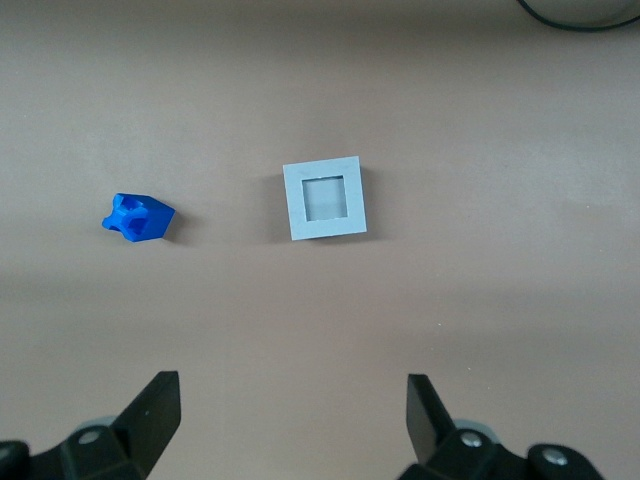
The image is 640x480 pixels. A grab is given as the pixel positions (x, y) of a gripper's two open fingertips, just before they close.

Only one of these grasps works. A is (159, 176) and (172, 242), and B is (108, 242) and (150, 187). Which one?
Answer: B

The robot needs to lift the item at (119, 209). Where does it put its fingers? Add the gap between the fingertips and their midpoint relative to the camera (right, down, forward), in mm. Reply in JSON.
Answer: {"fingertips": [[125, 183], [142, 249]], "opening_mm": 83, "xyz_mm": [-235, -29, 474]}

